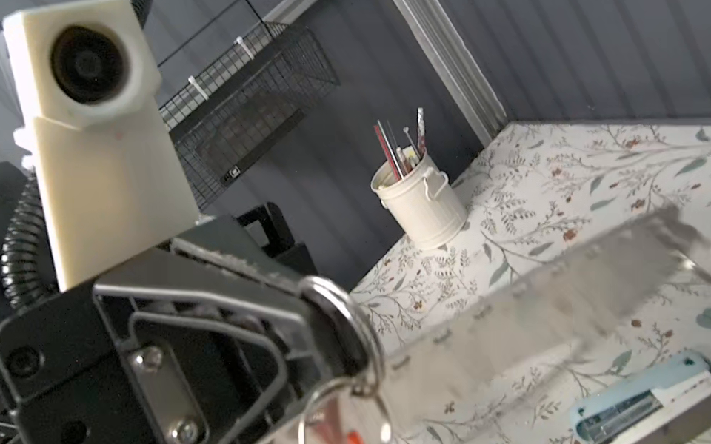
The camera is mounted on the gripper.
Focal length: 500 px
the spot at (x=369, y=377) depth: 9 centimeters
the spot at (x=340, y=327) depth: 10 centimeters
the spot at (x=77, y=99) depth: 14 centimeters
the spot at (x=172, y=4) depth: 69 centimeters
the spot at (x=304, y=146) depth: 80 centimeters
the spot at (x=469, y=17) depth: 79 centimeters
